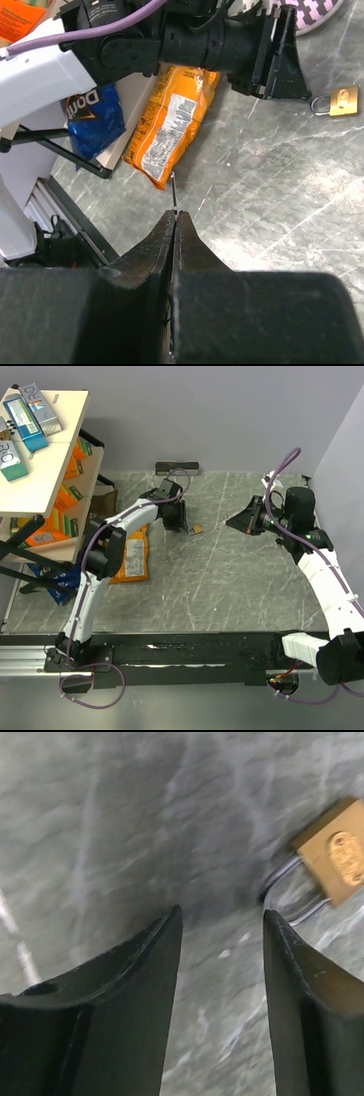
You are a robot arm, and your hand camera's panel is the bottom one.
In gripper-forward terms, how far away is the brass padlock at x=341, y=851 from the tips?
A. 2.4cm
B. 3.9cm
Answer: A. 2.4cm
In the left-right direction, how far is the brass padlock at x=341, y=851 from the fingers?
A. 4.6cm to the left
B. 4.6cm to the right
Answer: B. 4.6cm to the right
